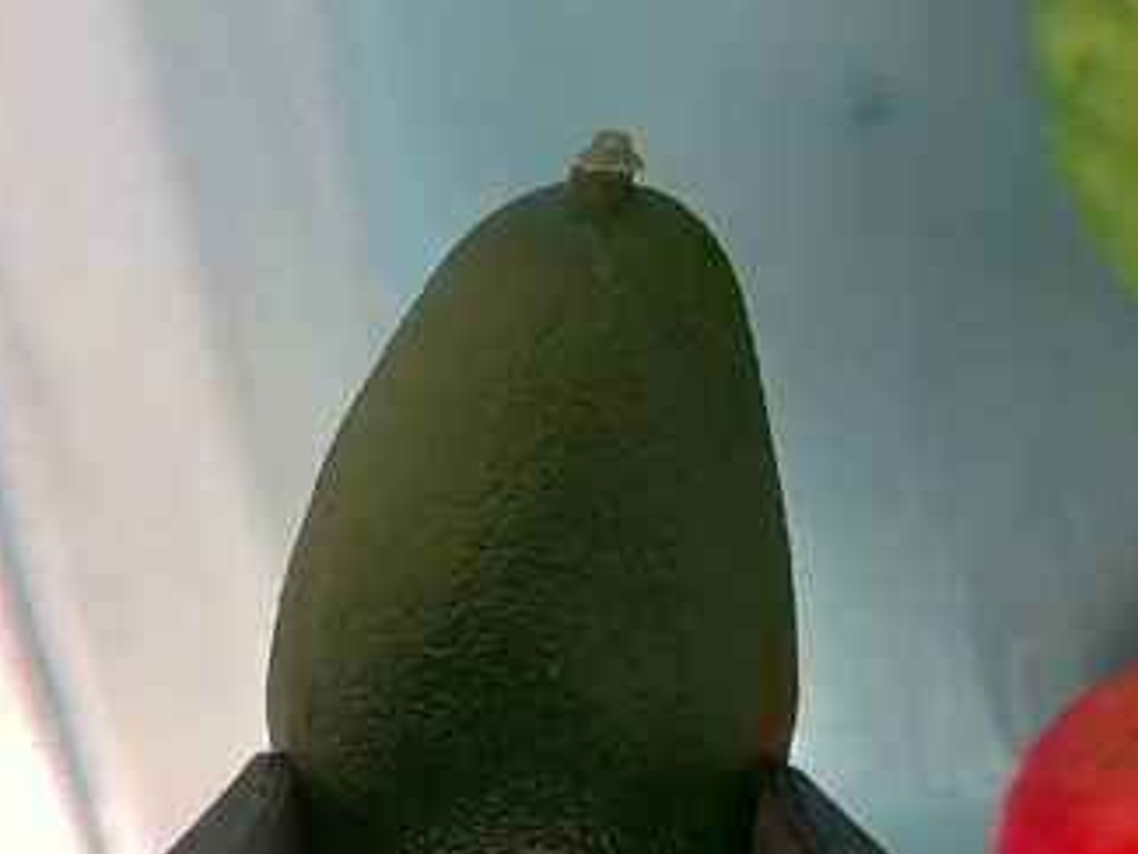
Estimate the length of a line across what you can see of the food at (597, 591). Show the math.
Physical span: about 5.1 cm
Edges: (285, 591), (789, 591)
Apparent span = 789 - 285 = 504 px
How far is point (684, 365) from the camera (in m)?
0.13
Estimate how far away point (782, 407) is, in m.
0.24
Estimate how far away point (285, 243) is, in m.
0.27
